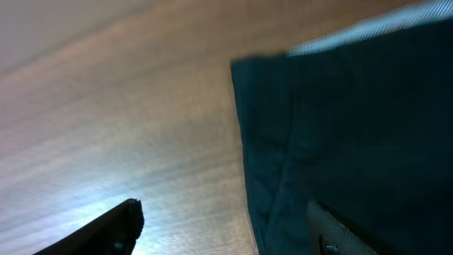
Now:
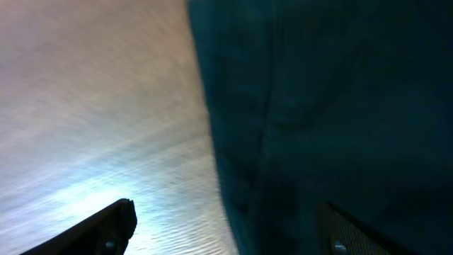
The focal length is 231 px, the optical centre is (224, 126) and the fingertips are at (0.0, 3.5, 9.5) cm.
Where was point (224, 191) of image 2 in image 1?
[250, 204]
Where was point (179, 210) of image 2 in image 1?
[214, 216]
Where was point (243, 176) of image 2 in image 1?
[267, 193]
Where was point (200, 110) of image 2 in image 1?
[236, 142]
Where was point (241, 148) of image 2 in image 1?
[266, 173]
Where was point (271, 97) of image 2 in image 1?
[290, 139]
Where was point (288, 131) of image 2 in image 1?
[302, 164]
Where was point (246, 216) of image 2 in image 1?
[268, 224]
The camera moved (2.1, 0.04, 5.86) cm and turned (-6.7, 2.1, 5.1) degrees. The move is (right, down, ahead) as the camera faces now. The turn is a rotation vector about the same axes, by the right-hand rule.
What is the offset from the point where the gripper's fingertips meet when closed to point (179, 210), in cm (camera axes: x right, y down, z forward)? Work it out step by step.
Match in image 1: (214, 216)
Lens distortion: small
Without the rotation = (214, 216) rotated by (6.7, -2.1, -5.1) degrees = (213, 187)
Shift in x = 213 - 179 = 34 px
Pixels from centre = 213 - 224 = -11 px
Depth = (focal length * move right - pixels from centre * move ahead) / shift = (231 * 2.1 - (-11) * 5.86) / 34 = (485.1 - (-64.46)) / 34 = 549.56 / 34 = 16.2 cm
Right of the camera = (x - centre x) * depth / focal length = (179 - 224) * 16.2 / 231 = -3.2 cm
Down from the camera = (y - centre y) * depth / focal length = (210 - 126) * 16.2 / 231 = 5.9 cm
From the fingertips = (right, down, depth) - fingertips = (-3.2, 5.9, 16.2) - (0.0, 3.5, 9.5) = (-3.2, 2.4, 6.7) cm
Between the fingers? no
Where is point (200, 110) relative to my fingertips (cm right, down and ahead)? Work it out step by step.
Match in image 1: (236, 142)
Lens distortion: small
Without the rotation = (236, 142) rotated by (6.7, -2.1, -5.1) degrees = (228, 114)
Shift in x = 228 - 200 = 28 px
Pixels from centre = 228 - 224 = 4 px
Depth = (focal length * move right - pixels from centre * move ahead) / shift = (231 * 2.1 - 4 * 5.86) / 28 = (485.1 - 23.44) / 28 = 461.66 / 28 = 16.5 cm
Right of the camera = (x - centre x) * depth / focal length = (200 - 224) * 16.5 / 231 = -1.7 cm
Down from the camera = (y - centre y) * depth / focal length = (110 - 126) * 16.5 / 231 = -1.1 cm
From the fingertips = (right, down, depth) - fingertips = (-1.7, -1.1, 16.5) - (0.0, 3.5, 9.5) = (-1.7, -4.6, 7.0) cm
Between the fingers? no
